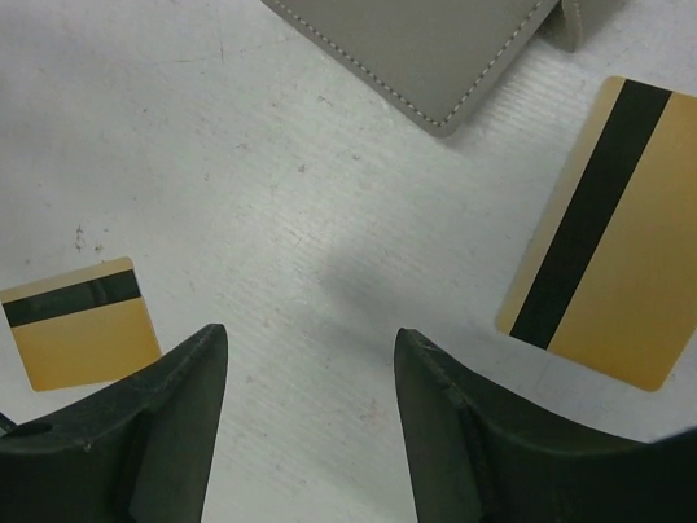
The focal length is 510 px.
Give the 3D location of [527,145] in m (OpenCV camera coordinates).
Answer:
(0.056, -0.036, 0.162)

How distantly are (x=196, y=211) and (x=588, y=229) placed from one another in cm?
14.0

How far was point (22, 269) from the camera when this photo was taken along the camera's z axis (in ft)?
0.76

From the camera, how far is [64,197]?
0.712 feet

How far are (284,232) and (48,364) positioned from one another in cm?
14.6

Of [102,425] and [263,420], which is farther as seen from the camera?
[263,420]

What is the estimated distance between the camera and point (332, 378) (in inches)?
7.76

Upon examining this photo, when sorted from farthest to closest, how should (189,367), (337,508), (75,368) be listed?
(75,368), (337,508), (189,367)

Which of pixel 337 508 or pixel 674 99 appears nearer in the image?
pixel 674 99

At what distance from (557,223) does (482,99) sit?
0.150 ft

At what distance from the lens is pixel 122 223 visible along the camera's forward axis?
0.692ft

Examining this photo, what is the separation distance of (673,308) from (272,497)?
169mm

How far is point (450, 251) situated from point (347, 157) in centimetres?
4.8

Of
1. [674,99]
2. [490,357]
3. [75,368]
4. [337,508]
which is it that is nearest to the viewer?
[674,99]

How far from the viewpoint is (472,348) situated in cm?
17.9

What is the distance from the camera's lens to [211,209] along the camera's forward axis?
19.7 centimetres

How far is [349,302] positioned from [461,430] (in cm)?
11.3

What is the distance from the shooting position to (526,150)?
0.16 metres

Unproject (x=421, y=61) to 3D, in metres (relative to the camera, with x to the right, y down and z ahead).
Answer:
(0.020, -0.055, 0.143)

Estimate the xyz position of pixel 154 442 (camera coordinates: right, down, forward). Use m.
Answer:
(-0.030, 0.028, 0.076)

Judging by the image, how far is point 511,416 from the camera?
84 mm

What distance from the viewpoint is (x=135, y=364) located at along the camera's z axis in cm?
22.4

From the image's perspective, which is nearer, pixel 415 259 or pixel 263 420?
pixel 415 259
